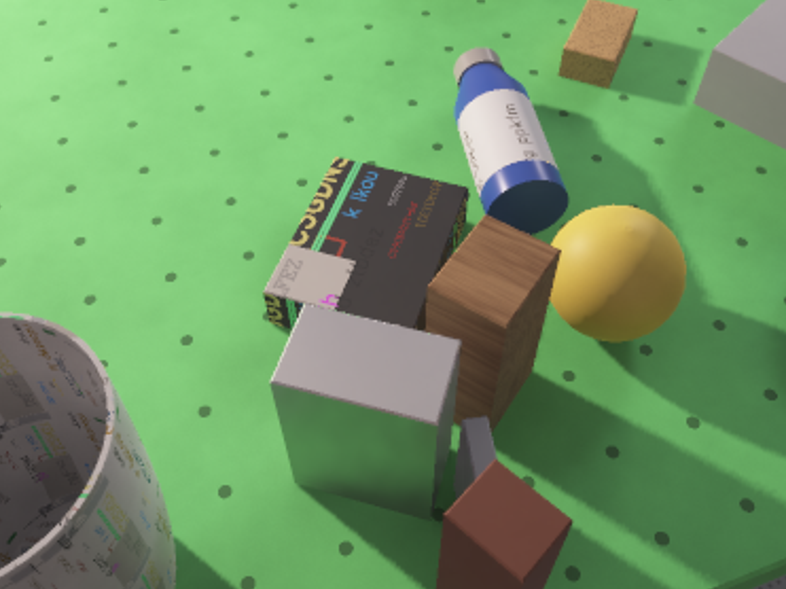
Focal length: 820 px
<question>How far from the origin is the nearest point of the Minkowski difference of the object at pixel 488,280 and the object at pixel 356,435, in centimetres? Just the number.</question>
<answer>1.1</answer>
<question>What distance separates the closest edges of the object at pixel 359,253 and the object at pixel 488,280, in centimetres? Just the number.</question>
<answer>1.6</answer>
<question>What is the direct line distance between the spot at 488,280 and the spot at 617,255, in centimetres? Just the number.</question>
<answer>8.1</answer>
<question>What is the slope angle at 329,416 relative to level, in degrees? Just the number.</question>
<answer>90</answer>
